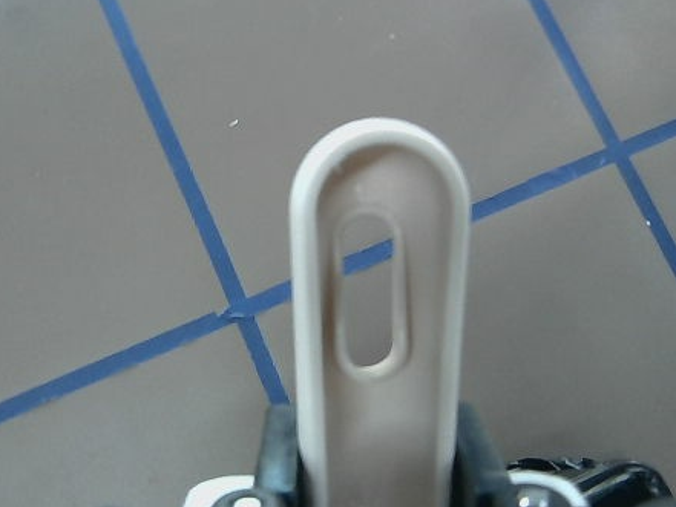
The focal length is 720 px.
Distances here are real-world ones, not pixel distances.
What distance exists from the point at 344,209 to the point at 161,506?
0.262m

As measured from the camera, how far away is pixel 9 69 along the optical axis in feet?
1.278

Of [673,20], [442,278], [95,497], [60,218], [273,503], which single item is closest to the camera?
[273,503]

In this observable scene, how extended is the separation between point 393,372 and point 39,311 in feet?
0.877

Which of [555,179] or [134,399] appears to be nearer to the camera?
[134,399]

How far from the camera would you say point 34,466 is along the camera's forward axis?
0.346m

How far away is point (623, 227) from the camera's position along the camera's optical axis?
1.343 ft

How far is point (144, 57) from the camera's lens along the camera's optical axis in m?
0.400

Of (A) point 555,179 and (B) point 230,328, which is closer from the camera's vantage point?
(B) point 230,328

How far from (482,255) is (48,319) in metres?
0.232

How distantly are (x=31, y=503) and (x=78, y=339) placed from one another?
8.2 centimetres

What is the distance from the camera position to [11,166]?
1.240ft

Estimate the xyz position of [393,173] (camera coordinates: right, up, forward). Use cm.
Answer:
(1.0, 1.5, 13.7)

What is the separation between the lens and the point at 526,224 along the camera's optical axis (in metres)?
0.403

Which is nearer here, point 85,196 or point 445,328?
point 445,328

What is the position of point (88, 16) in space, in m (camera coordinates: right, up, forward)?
(-0.141, 0.134, 0.401)

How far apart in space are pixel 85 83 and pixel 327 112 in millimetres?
135

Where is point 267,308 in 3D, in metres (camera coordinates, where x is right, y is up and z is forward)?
(-0.037, -0.029, 0.376)

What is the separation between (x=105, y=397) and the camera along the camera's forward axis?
1.171 feet

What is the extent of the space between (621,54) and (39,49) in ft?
1.107

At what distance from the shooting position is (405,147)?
13.2 centimetres

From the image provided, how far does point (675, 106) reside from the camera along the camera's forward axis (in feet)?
1.412

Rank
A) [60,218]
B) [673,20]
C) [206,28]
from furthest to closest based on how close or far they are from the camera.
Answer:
[673,20], [206,28], [60,218]
